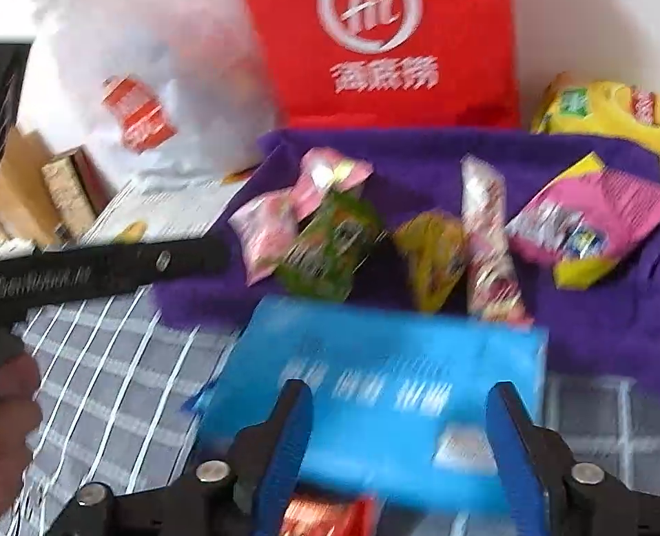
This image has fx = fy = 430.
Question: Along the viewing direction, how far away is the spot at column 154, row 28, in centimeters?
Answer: 33.6 cm

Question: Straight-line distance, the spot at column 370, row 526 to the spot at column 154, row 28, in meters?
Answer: 0.429 m

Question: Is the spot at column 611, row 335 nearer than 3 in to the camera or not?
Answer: no

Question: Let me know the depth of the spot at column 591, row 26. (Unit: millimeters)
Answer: 319 mm

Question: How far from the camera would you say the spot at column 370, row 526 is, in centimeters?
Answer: 17.0 cm

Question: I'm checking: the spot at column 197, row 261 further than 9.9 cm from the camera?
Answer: yes

